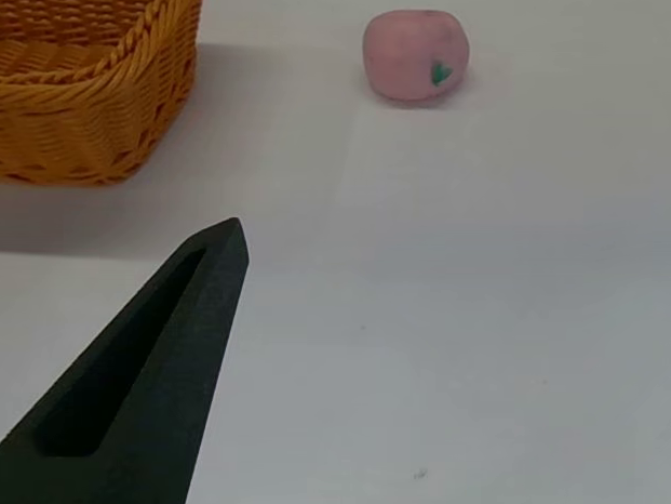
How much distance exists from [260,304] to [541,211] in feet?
0.48

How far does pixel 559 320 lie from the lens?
30.0 cm

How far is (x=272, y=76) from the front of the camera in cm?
45.9

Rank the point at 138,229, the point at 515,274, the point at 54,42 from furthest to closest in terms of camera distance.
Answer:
the point at 54,42 > the point at 138,229 > the point at 515,274

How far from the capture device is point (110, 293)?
339 mm

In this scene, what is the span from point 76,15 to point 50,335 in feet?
0.80

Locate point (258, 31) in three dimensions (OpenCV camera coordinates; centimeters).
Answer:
(-5.1, -15.2, 49.8)

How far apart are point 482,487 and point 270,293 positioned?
5.21 inches

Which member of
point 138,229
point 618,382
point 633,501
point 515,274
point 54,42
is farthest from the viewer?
point 54,42

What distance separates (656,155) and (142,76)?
0.27 m

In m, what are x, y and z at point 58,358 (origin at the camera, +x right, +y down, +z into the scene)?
(-0.115, 0.045, 0.316)

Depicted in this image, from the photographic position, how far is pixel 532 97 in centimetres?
42.0

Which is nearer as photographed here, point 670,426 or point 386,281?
point 670,426

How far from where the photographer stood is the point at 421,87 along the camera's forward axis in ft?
1.35

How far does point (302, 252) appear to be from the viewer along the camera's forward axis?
34.5 cm

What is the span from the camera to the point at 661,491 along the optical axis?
24.0 cm

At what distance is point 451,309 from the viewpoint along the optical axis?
31.0cm

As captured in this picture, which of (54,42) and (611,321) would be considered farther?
(54,42)

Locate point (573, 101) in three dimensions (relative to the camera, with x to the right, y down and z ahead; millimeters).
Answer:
(146, -93, 413)

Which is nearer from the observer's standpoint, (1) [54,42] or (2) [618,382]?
(2) [618,382]

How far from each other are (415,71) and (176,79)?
0.438 ft

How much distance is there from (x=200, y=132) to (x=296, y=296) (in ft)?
0.47

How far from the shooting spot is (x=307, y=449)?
27.1 centimetres
